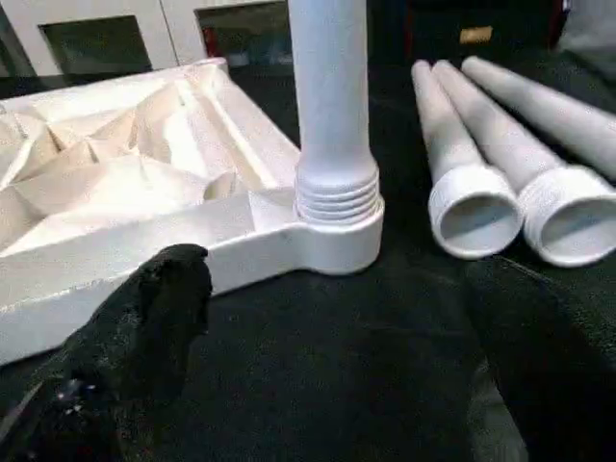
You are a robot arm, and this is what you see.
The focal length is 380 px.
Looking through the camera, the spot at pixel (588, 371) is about 5.5 cm away.
